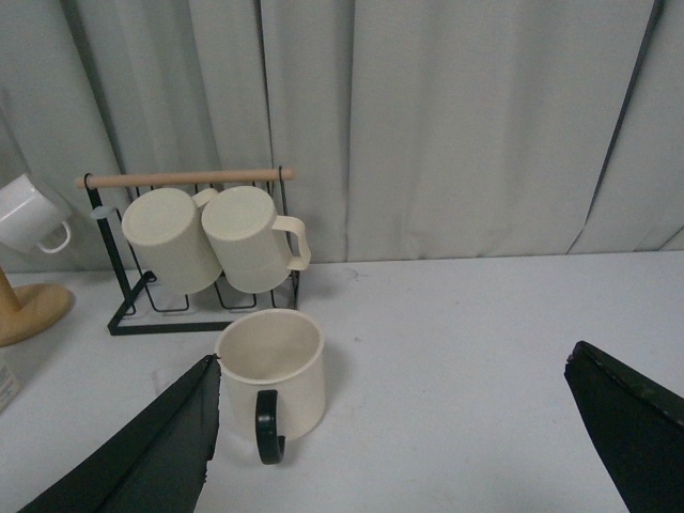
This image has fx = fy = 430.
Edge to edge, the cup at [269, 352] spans 8.1 cm.
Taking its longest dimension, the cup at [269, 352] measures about 12.1 cm.
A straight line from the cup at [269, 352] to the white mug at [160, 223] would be 16.9 cm long.
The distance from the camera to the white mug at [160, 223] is 42.3 cm.
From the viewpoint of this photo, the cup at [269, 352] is 43.6 cm away.
